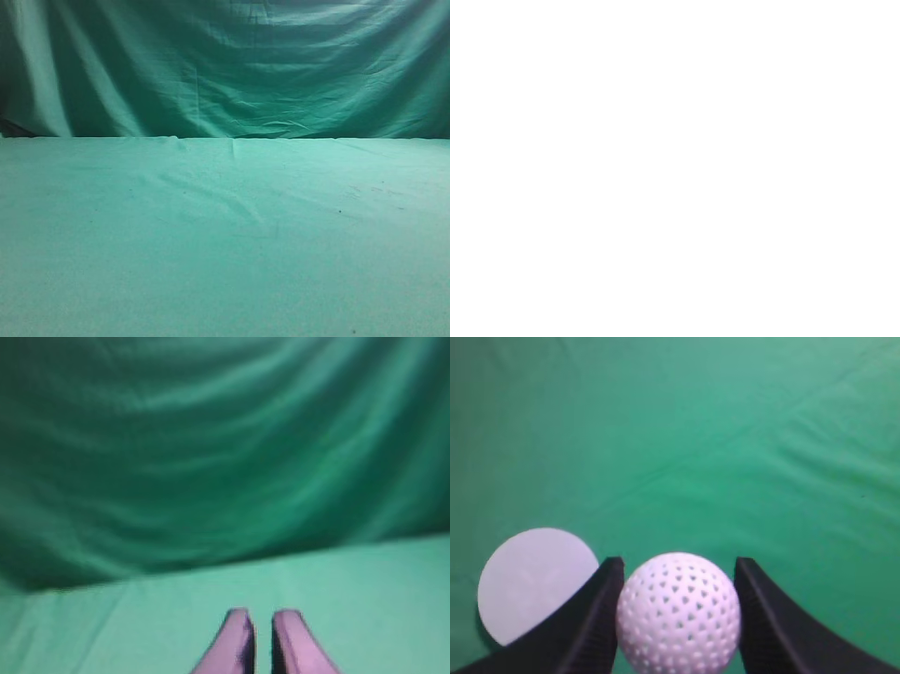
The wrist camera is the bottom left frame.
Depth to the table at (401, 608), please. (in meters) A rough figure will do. 0.56
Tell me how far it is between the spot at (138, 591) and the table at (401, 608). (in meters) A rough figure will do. 0.36
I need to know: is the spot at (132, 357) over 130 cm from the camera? nope
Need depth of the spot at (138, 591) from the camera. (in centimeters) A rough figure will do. 74
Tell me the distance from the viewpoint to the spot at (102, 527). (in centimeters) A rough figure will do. 79
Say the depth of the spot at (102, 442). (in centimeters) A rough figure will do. 73
